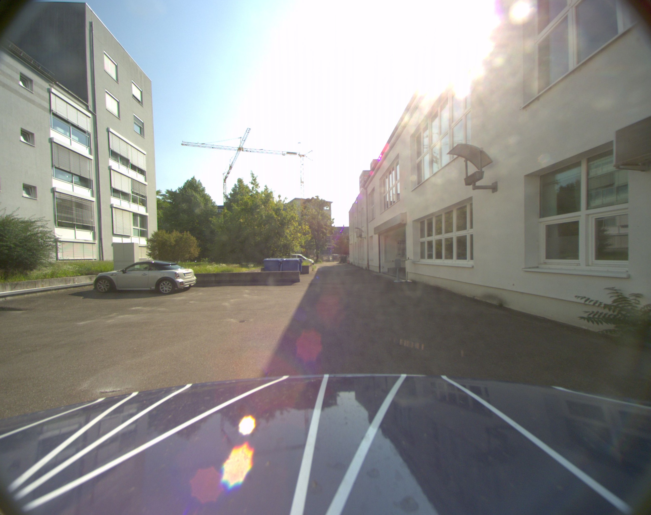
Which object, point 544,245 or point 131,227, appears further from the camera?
point 131,227

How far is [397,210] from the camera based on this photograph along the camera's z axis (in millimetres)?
13751

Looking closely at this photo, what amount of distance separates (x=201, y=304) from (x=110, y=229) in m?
17.0

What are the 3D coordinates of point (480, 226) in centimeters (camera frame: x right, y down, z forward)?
(440, -97, 655)

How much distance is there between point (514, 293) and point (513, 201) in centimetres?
217

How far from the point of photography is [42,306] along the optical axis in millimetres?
7502

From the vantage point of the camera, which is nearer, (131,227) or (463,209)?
(463,209)

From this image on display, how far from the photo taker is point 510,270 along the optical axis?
18.1 feet

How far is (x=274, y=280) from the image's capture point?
11.9 m

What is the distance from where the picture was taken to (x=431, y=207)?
373 inches

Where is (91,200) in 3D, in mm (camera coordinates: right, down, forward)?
(-17102, -4299, 16629)

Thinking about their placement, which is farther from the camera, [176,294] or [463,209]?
[176,294]

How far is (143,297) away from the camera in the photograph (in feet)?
31.0

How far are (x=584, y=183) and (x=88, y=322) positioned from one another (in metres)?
11.7

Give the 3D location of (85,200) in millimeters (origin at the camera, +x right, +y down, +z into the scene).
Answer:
(-17085, -4233, 16188)

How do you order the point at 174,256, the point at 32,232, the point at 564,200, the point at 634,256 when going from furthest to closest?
the point at 174,256, the point at 32,232, the point at 564,200, the point at 634,256

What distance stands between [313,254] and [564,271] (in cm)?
5522

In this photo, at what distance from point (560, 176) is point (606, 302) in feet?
9.09

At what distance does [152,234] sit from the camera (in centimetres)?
2362

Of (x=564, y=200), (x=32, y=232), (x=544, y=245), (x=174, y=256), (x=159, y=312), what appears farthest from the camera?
(x=174, y=256)

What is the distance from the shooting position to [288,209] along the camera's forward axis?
24.2 metres

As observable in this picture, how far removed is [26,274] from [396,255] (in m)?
20.0

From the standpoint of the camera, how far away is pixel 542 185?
5.13 metres
